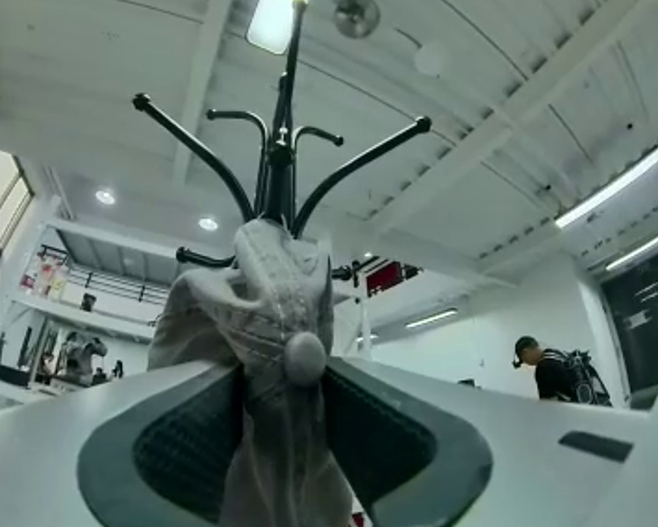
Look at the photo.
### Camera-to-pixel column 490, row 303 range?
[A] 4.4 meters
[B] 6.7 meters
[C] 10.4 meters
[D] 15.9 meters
A

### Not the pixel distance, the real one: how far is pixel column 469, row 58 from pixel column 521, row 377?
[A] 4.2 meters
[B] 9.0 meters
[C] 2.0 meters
A

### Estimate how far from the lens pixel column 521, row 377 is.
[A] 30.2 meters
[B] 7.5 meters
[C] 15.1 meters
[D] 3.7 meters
D

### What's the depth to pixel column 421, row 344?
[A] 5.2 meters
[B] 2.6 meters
A

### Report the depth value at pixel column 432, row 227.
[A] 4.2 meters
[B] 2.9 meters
B

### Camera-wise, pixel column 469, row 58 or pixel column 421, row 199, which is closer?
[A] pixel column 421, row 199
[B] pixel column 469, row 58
B

